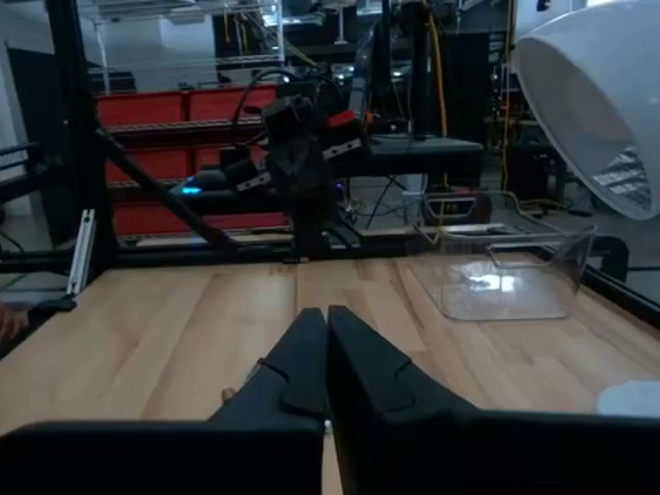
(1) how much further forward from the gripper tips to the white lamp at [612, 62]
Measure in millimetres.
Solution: Roughly 140 mm.
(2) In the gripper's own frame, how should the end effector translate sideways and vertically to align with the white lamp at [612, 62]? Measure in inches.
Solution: It's 6.1 in to the right and 2.6 in up.
